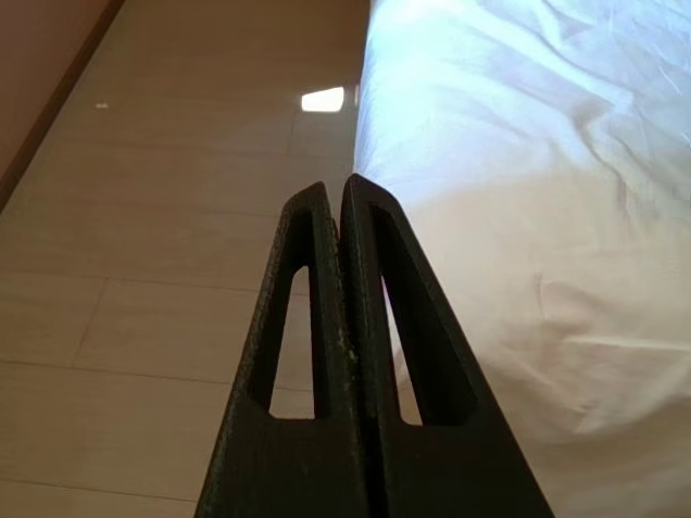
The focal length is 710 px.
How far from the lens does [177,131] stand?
1639 millimetres

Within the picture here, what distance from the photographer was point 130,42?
1.909 metres

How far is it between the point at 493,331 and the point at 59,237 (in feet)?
3.516

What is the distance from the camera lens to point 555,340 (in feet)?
1.796

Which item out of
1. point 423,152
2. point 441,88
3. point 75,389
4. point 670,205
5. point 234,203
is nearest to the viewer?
point 670,205

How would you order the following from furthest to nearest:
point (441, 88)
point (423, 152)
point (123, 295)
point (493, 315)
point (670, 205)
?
point (123, 295) → point (441, 88) → point (423, 152) → point (670, 205) → point (493, 315)

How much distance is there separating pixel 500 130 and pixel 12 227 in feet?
3.545

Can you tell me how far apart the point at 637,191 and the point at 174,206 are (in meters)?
1.040

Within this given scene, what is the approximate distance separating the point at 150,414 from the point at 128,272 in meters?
0.323

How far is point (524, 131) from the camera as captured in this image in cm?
66.1

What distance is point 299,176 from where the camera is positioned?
5.121 ft

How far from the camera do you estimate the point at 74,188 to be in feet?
4.827

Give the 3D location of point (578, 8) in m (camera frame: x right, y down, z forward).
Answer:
(0.269, -0.294, 0.841)

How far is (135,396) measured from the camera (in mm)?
1128

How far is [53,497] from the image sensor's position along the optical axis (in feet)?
3.266

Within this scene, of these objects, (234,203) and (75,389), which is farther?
(234,203)

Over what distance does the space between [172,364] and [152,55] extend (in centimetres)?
102.7

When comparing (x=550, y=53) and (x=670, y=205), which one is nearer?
(x=670, y=205)

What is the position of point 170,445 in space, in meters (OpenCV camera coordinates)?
(-0.273, 0.288, 1.076)

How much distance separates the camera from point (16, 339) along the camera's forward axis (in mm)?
1182

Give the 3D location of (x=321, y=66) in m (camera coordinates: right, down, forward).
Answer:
(-0.070, -0.517, 1.883)

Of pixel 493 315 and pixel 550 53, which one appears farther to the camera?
pixel 550 53

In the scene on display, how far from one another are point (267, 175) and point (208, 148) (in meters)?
0.170
